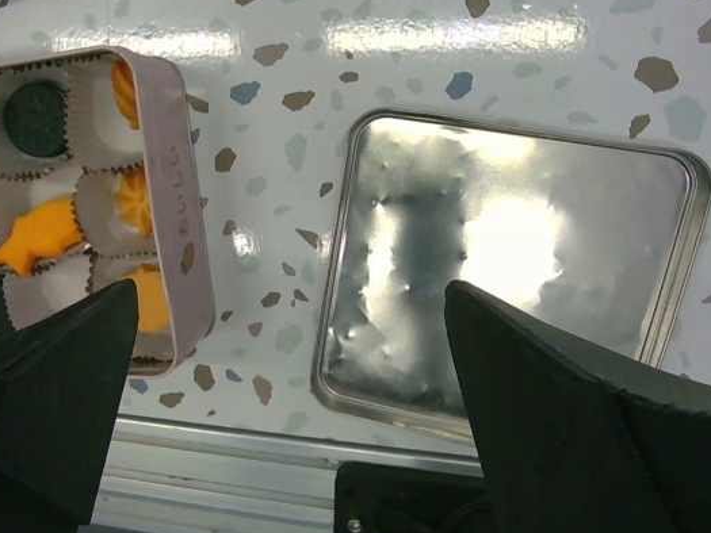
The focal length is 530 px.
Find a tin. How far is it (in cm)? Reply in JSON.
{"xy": [501, 263], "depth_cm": 30.2}
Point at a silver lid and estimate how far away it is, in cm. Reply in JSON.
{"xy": [406, 317], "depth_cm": 31.9}
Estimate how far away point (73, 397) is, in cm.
10.6
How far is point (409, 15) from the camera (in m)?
0.29
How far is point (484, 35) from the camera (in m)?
0.28
